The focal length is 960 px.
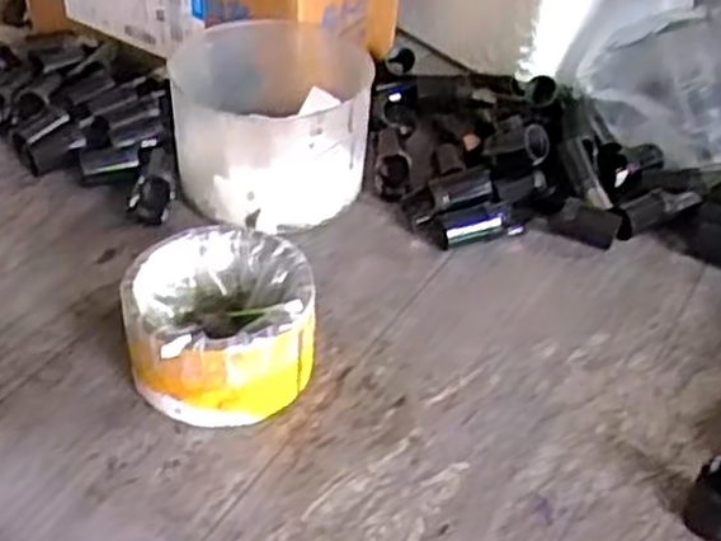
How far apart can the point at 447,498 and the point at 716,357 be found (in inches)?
6.57

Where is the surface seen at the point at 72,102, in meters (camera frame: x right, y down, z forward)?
(-0.183, -0.107, 0.608)

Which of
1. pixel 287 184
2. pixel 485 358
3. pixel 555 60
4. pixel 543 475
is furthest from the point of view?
pixel 555 60

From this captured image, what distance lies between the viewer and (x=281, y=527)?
0.392 m

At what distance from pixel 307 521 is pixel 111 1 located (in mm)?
412

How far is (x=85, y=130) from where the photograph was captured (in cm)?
58.5

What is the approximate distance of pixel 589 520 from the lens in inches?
15.87

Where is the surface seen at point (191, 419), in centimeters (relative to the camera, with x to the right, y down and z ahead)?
(-7.7, 6.8, 43.4)

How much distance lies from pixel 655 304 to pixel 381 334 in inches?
5.93

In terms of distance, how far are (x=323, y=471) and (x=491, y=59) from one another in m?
0.366

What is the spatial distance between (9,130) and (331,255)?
22.6cm

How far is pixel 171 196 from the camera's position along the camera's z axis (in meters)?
0.548

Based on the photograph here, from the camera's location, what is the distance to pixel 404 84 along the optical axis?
62.7cm

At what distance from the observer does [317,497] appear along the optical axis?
40.6cm

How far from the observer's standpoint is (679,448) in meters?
0.437

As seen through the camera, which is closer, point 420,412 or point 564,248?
point 420,412

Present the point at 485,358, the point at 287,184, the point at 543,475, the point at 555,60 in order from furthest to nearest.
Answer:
the point at 555,60, the point at 287,184, the point at 485,358, the point at 543,475

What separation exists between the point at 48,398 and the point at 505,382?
0.214 metres

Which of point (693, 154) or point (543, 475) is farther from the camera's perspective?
point (693, 154)

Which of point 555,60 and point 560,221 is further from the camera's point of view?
point 555,60

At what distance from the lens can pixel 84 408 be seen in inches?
17.30

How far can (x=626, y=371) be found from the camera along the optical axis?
0.473 metres

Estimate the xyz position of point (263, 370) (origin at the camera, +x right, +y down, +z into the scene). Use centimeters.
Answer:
(-4.2, 4.3, 41.5)
